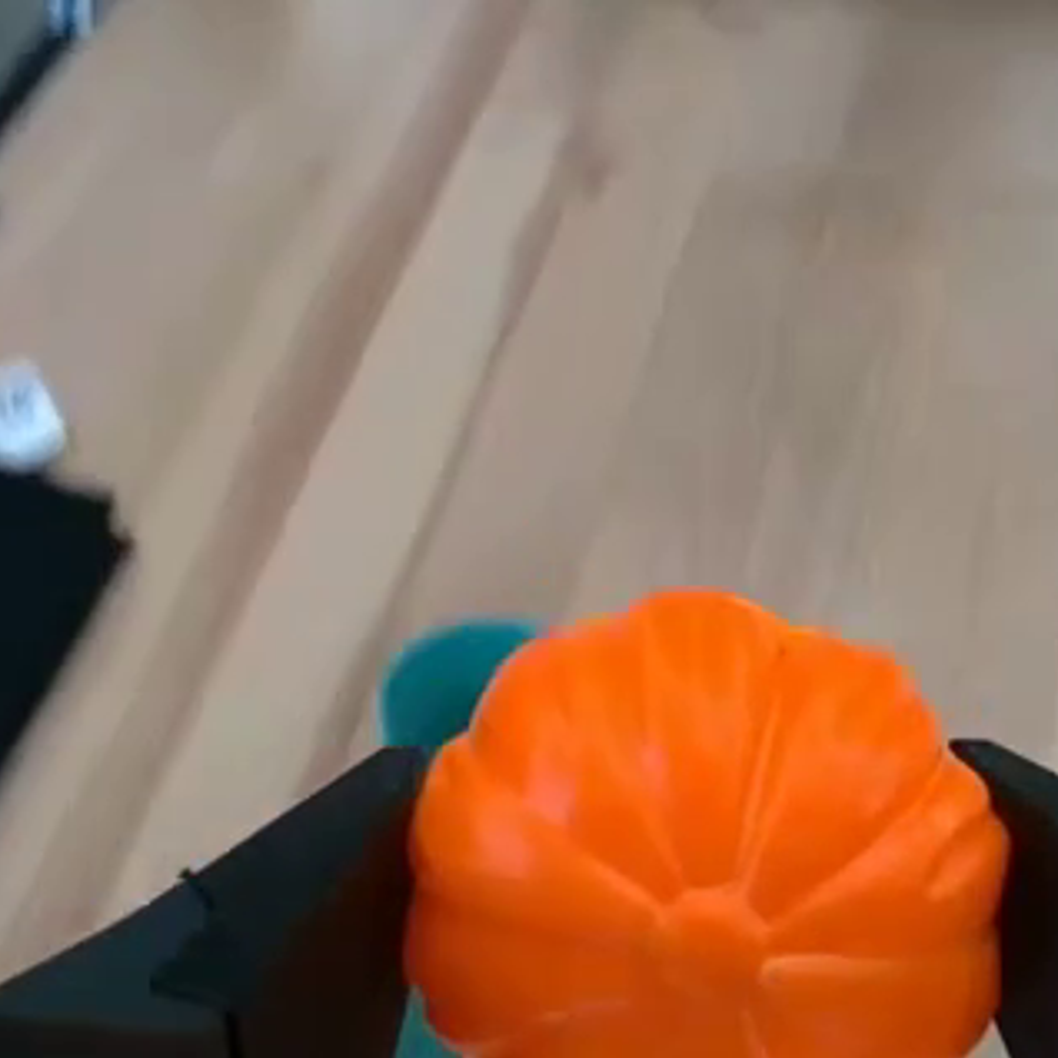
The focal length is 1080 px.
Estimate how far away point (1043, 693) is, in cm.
29.8
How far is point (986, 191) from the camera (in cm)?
38.7
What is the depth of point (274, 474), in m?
0.345
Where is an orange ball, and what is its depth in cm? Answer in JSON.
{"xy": [700, 883], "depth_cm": 8.0}
